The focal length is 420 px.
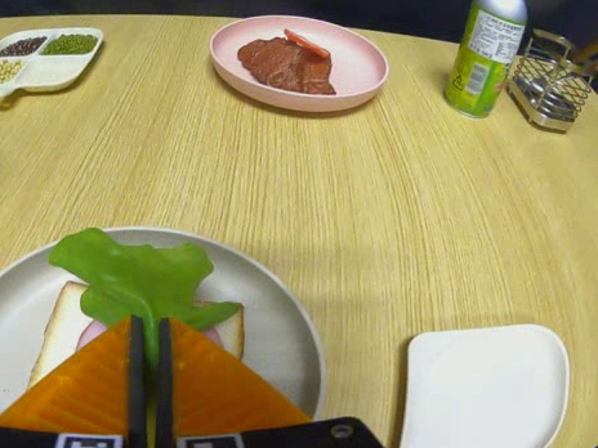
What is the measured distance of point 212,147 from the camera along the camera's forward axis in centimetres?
35.6

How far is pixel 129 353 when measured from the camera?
0.117 meters

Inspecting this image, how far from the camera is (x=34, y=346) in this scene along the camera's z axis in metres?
0.194

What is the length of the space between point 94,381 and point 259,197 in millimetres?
238

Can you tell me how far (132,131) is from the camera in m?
0.354

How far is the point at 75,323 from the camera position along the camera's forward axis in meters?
0.192

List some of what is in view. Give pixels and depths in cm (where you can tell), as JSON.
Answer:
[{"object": "crinkled green lettuce leaf", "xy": [142, 278]}, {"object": "white bread slice", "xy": [65, 330], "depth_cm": 18.8}, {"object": "empty white square tray", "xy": [485, 401]}]

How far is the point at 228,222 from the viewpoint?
0.301 meters

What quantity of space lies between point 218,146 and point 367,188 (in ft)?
0.447

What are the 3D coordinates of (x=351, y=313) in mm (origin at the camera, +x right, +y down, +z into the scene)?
(36, 65, 266)

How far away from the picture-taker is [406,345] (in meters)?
0.255

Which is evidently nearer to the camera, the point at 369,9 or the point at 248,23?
the point at 248,23

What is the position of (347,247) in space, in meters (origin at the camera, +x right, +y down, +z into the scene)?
(0.035, 0.020, 0.303)

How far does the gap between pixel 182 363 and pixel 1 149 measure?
32.2 cm

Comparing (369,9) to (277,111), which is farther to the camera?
(369,9)

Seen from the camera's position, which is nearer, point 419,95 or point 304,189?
point 304,189

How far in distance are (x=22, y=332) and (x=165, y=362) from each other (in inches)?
5.60

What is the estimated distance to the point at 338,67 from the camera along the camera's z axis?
47.5 centimetres
